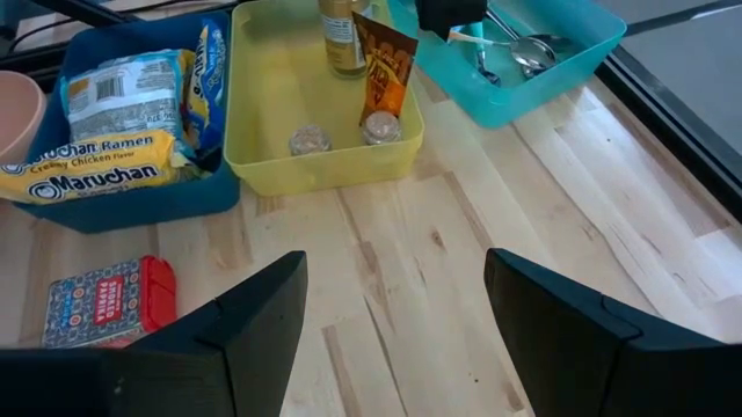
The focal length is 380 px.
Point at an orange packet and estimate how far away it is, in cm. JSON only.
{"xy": [385, 60], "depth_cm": 35.4}
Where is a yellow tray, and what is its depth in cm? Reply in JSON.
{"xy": [267, 104], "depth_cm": 46.2}
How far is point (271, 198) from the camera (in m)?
0.393
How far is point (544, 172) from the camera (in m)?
0.396
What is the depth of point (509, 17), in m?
0.520
